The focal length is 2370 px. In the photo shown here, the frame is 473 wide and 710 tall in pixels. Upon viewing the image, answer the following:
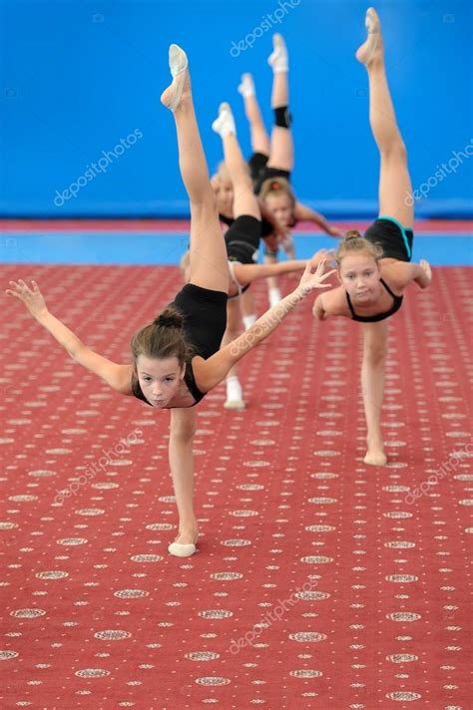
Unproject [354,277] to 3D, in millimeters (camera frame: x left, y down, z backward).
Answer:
(-388, -254, -7781)

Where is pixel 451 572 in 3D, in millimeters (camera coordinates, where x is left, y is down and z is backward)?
(-600, 608, -6621)

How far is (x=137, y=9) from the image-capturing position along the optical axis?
21.3 metres

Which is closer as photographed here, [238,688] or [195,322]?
[238,688]

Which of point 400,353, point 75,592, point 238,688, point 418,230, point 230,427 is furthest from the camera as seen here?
point 418,230

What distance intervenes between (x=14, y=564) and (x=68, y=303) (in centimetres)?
775

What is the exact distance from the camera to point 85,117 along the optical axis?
2150 cm

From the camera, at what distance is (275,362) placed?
1176 centimetres

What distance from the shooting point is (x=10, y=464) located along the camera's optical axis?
8.66 m

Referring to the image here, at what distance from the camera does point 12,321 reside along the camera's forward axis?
13.6 meters

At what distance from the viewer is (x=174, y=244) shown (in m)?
19.3

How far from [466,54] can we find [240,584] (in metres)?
14.9

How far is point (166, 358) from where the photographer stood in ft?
20.1

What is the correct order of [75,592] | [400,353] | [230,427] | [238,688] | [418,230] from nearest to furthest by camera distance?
[238,688] < [75,592] < [230,427] < [400,353] < [418,230]

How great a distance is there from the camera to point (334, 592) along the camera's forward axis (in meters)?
6.40

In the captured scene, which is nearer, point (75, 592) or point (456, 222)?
point (75, 592)

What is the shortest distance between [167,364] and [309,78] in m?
15.3

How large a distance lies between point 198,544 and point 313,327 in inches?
245

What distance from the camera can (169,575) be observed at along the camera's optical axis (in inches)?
262

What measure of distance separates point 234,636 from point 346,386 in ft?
16.3

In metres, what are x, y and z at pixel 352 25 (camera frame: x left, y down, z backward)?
(-1.03, -2.93, -21.06)

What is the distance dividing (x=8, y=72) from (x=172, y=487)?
14.1 m

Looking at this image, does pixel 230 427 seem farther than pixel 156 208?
No
